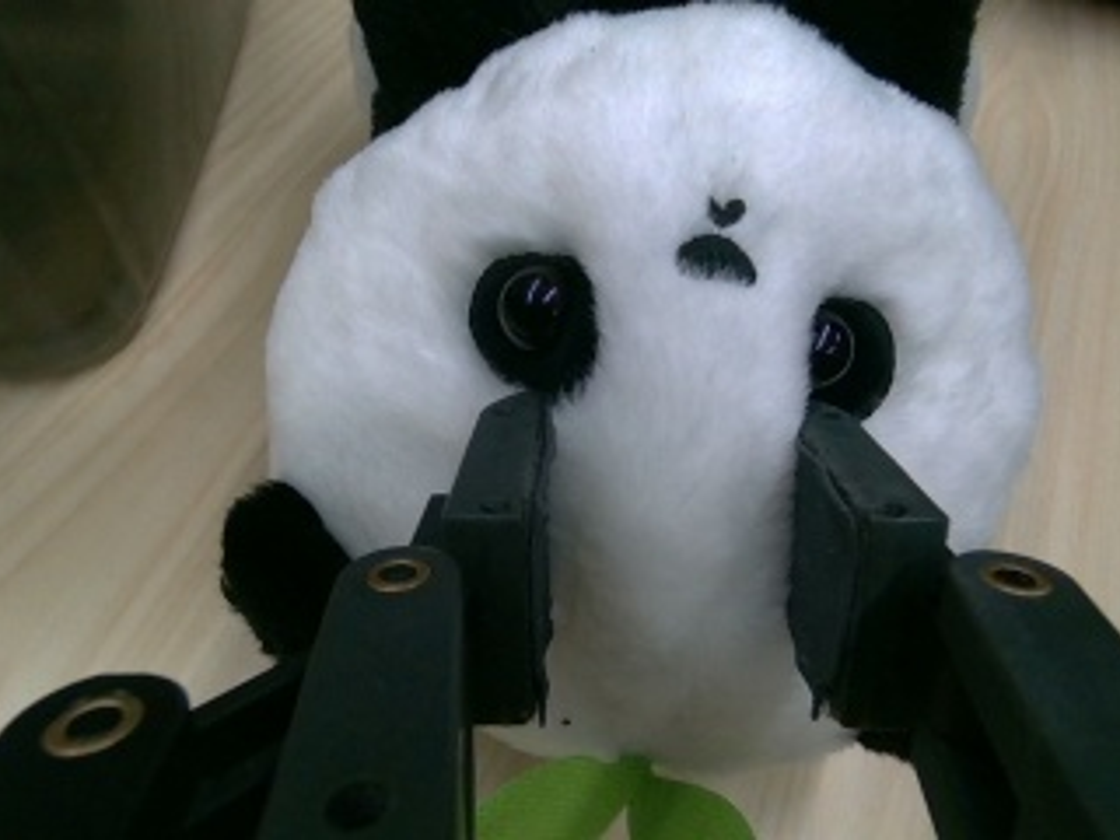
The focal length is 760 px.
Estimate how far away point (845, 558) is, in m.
0.07
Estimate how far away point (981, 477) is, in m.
0.10
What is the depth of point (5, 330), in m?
0.17
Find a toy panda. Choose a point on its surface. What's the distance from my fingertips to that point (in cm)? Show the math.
Where the fingertips would meet: at (659, 470), depth ≈ 11.4 cm
Toy panda: at (659, 222), depth ≈ 8.7 cm
Ahead = object depth − fingertip depth = 8.7 − 11.4 = -2.7 cm
Right of the fingertips ≈ -0.2 cm
Down from the fingertips ≈ -3.0 cm
Distance = √(ahead² + right² + down²) = √((-2.7)² + (-0.2)² + (-3.0)²) = 4.0 cm
